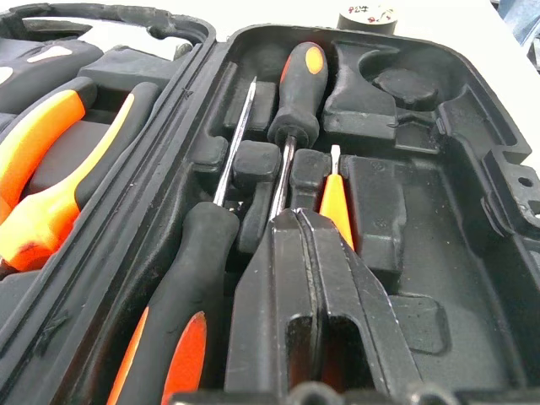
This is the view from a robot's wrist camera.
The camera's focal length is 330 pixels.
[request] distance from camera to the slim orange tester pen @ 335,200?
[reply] 4.7 inches
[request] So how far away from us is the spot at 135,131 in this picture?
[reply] 5.3 inches
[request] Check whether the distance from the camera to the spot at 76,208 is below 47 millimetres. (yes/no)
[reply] No
